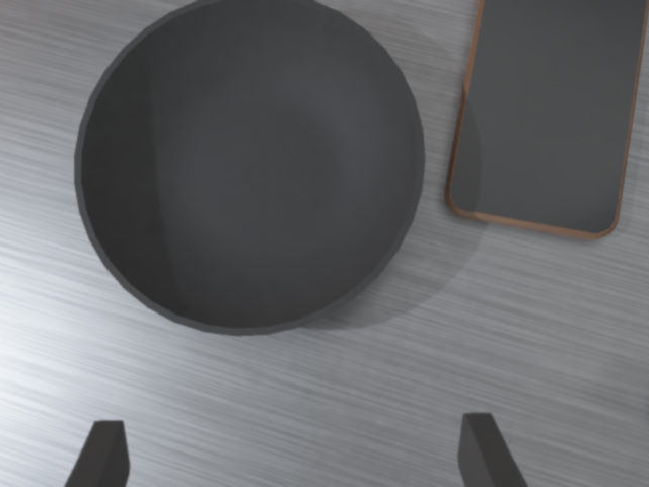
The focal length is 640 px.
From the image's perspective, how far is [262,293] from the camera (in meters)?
0.265

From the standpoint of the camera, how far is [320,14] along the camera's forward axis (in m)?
0.262

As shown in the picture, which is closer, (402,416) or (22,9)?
(402,416)

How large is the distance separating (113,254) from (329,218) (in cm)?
9.0

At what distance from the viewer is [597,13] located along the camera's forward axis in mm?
279

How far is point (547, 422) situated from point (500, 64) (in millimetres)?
151

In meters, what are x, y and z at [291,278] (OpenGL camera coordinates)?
(-0.014, -0.015, -0.268)

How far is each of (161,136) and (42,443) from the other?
0.143 metres

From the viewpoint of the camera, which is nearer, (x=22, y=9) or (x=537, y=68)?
(x=537, y=68)

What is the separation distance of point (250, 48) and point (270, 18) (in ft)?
0.053

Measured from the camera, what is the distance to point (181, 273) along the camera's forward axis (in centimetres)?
26.8

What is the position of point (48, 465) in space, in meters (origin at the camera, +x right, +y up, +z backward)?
(-0.118, -0.095, -0.273)

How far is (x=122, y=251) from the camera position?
10.22 inches

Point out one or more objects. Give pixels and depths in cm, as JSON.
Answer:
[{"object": "phone", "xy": [548, 115], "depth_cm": 27.4}, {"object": "bowl", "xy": [249, 164], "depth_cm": 28.3}]

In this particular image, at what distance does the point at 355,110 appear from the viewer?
10.86 inches

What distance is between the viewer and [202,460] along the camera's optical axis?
0.884 ft

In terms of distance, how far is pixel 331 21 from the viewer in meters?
0.263
